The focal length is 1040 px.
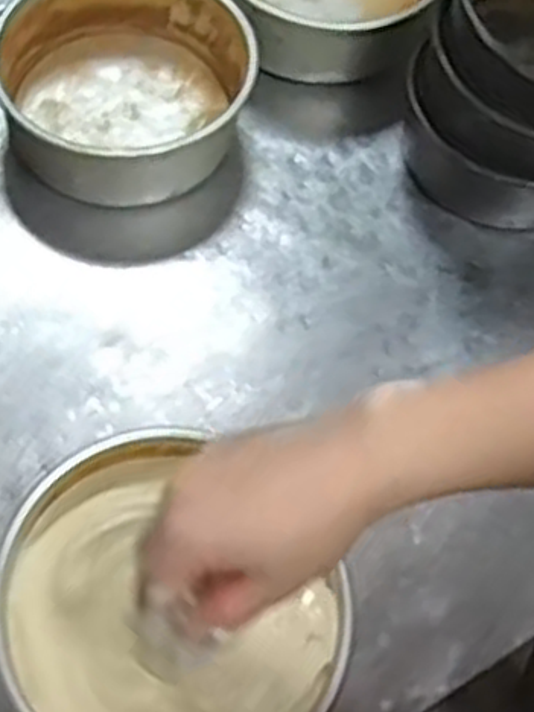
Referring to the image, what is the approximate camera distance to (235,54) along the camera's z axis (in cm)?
77.5

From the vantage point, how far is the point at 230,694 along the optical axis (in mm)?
542

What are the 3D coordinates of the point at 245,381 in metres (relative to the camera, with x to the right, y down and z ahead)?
(-0.015, 0.016, 0.693)

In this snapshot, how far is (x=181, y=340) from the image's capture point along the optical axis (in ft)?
2.297

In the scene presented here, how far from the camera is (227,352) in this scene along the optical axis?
69.7 cm

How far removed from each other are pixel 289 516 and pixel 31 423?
0.284 metres

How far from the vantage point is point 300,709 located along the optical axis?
54.6 centimetres

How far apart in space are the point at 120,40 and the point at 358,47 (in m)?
0.186

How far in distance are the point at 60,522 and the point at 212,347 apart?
0.588ft

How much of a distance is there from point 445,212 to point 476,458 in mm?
387

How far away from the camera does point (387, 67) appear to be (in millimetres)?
844

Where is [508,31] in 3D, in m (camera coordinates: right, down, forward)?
(0.173, -0.236, 0.769)

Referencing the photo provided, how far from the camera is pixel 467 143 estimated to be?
0.714 metres

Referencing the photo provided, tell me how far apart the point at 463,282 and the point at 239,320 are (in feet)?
0.545

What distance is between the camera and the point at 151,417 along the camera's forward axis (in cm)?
67.3

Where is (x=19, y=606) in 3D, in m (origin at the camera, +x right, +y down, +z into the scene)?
(-0.133, 0.133, 0.551)

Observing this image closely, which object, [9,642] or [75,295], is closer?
[9,642]

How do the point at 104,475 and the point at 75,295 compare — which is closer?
the point at 104,475

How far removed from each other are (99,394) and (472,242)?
0.295 metres

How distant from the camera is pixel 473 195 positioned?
78.7 cm
